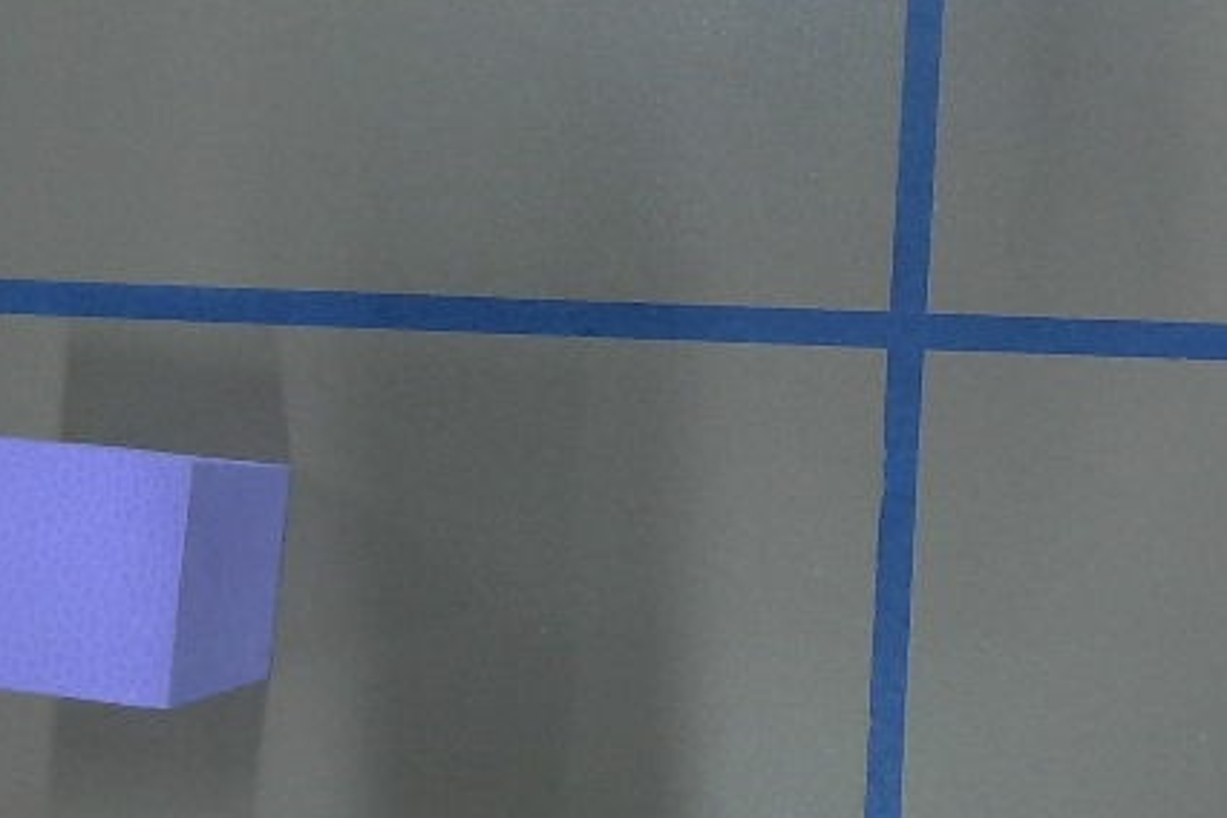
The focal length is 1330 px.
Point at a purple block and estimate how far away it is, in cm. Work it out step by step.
Pixel: (108, 568)
Endpoints: (97, 698), (123, 449)
Size in the image = √((123 − 97)² + (698 − 449)²) = 250 px
Real size ≈ 6.0 cm
Distance from the camera = focal length × real size / size in the image = 1330 × 6.0 / 250 = 31.9 cm
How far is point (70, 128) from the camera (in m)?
0.382
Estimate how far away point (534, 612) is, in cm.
37.5
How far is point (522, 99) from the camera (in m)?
0.373
